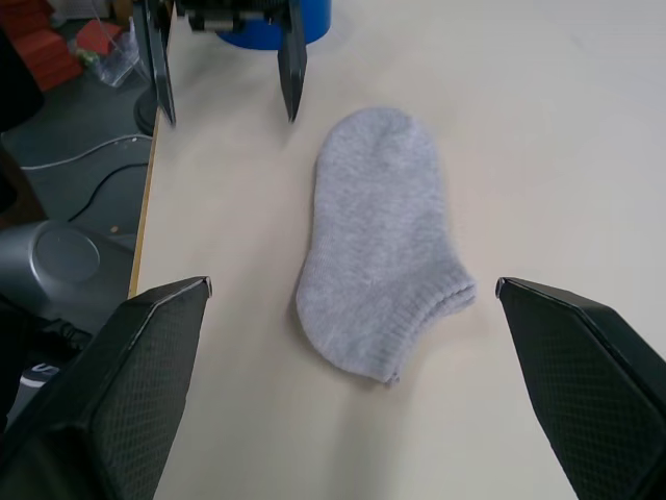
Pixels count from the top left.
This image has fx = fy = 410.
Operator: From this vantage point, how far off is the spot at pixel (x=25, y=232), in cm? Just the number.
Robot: 33.7
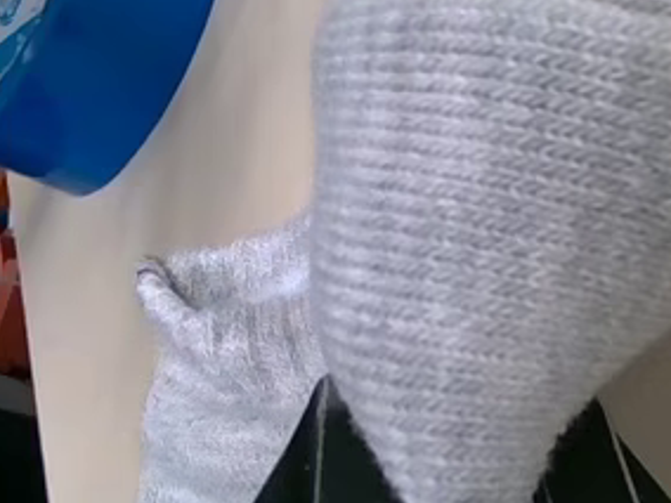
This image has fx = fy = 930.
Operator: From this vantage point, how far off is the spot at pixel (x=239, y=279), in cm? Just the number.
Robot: 13.4
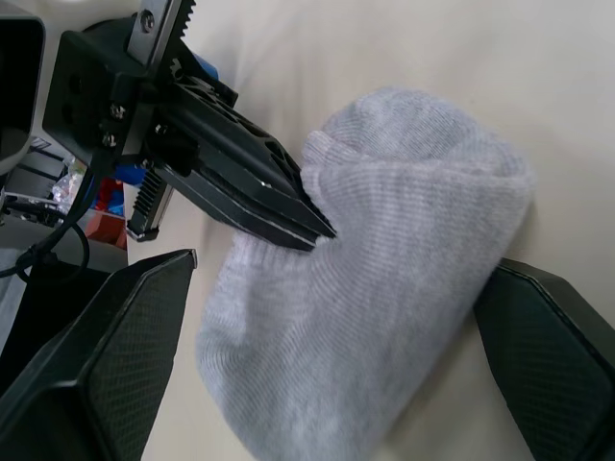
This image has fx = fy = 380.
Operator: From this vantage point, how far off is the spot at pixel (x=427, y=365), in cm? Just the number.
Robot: 8.4
